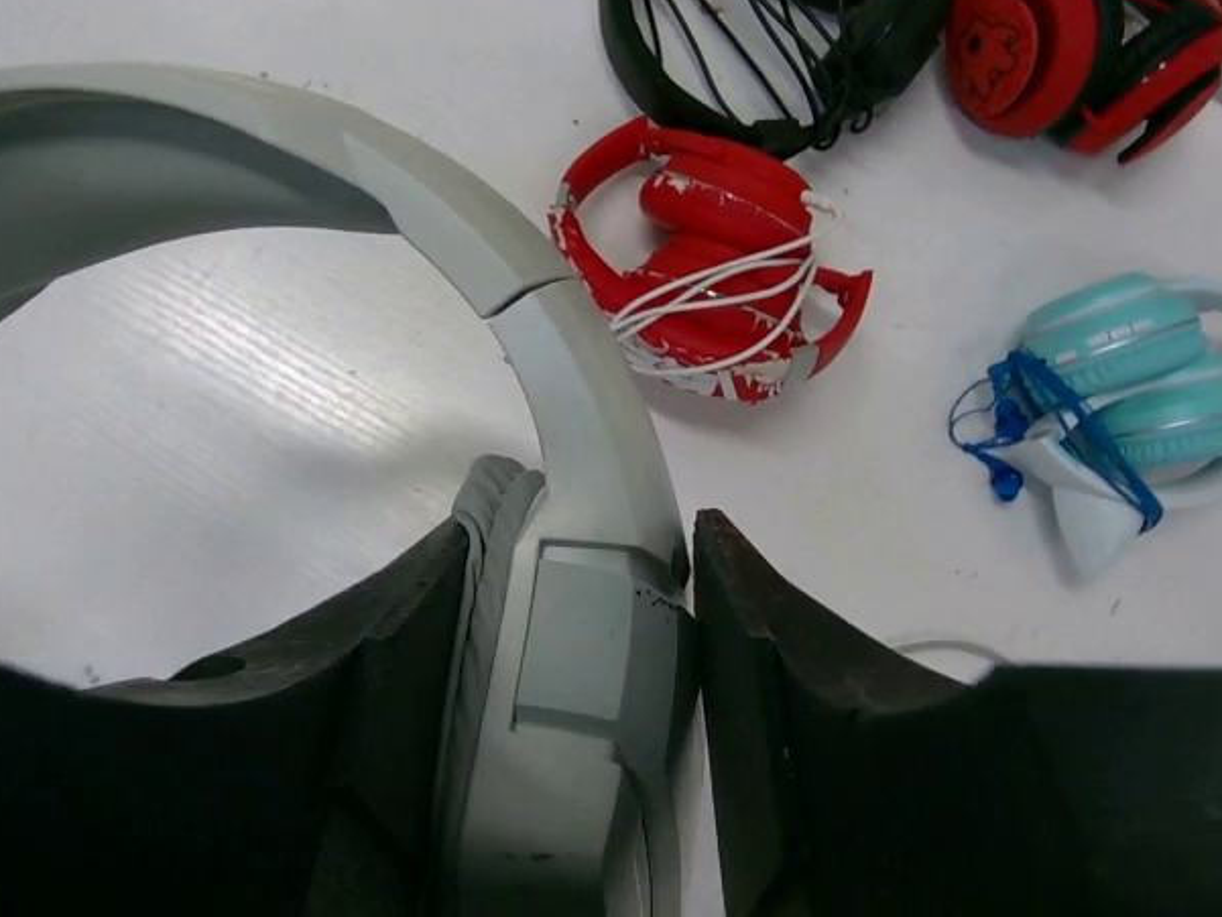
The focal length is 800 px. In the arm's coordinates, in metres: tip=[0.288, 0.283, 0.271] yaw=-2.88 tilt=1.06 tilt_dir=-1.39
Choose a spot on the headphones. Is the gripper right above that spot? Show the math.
Headphones: at (1044, 62)
Where the gripper would land: (590, 525)
Gap right in the picture ≈ 0.251 m
Gap up in the picture ≈ 0.251 m
Picture right, in the arm's axes = (cos(yaw), sin(yaw)) = (cos(-2.88), sin(-2.88)) = (-0.966, -0.259)
Picture up, in the arm's axes = (-sin(yaw), cos(yaw)) = (0.259, -0.966)
Move = gap right × picture right + gap up × picture up = 0.251 × (-0.966, -0.259) + 0.251 × (0.259, -0.966) = (-0.177, -0.307) m
New position = tip + move = (0.288, 0.283) + (-0.177, -0.307) = (0.111, -0.024) m
Length of the move = √((-0.177)² + (-0.307)²) = 0.354 m
Lined up (within 0.02 m)? 0.354 ≥ 0.02, so no
